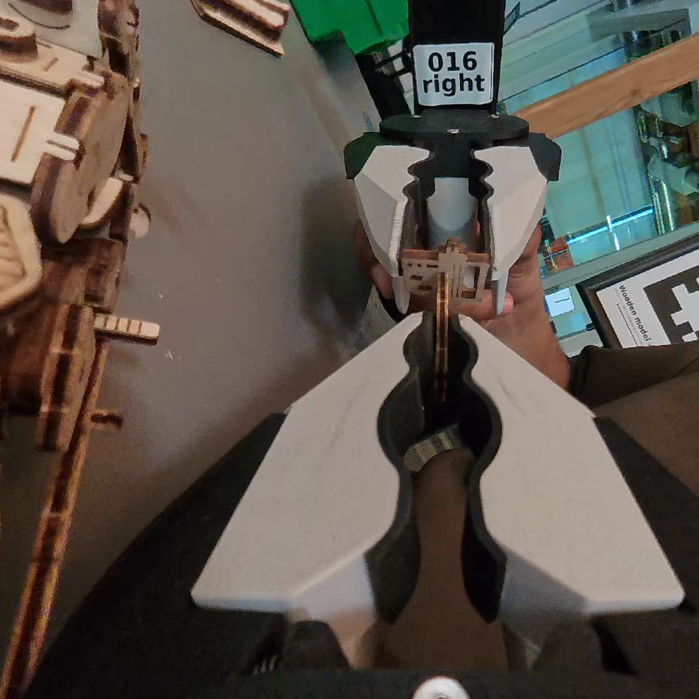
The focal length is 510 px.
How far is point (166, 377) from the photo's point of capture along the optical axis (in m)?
0.14

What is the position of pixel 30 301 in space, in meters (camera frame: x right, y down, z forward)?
(-0.033, -0.005, 0.064)

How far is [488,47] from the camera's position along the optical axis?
0.24m

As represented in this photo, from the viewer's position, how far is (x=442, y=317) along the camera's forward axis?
13.3 cm

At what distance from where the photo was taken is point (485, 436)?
0.10m

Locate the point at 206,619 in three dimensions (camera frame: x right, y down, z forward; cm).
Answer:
(-1.6, 3.3, 6.6)

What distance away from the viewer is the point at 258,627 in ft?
0.21

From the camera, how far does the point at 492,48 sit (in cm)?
24.0

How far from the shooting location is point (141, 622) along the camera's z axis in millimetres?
67

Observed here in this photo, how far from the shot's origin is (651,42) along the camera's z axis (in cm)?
430.6

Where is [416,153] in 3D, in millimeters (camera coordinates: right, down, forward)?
(31, -81, 213)

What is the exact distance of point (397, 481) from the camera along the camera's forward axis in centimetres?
8.0
